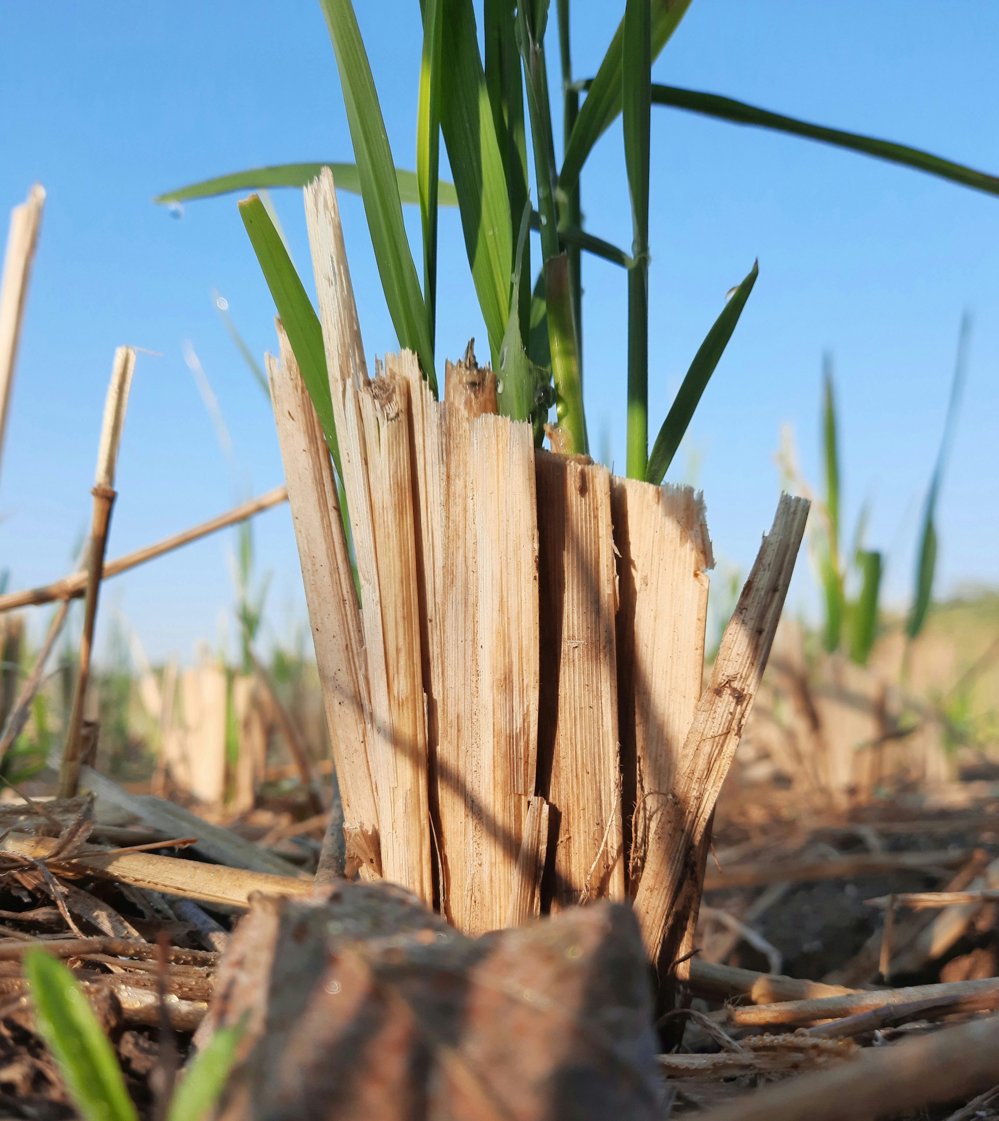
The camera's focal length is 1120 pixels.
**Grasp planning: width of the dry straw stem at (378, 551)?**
6 mm

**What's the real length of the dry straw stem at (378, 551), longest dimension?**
85 mm

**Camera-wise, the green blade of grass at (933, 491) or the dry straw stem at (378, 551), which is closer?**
the dry straw stem

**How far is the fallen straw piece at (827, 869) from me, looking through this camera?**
218 mm

